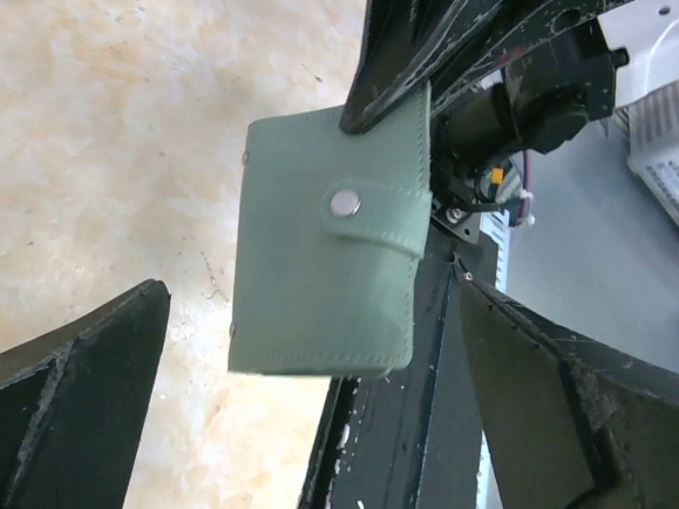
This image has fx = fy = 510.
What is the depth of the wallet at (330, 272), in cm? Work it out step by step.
Physical size ≈ 8.8 cm
Edges: (323, 375), (341, 130)
Size in the image = √((341 − 323)² + (375 − 130)²) = 246 px
Depth = focal length × physical size / size in the image = 510 × 8.8 / 246 = 18.2 cm
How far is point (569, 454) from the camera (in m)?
0.085
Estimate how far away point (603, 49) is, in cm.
34.1
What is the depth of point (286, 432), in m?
0.287
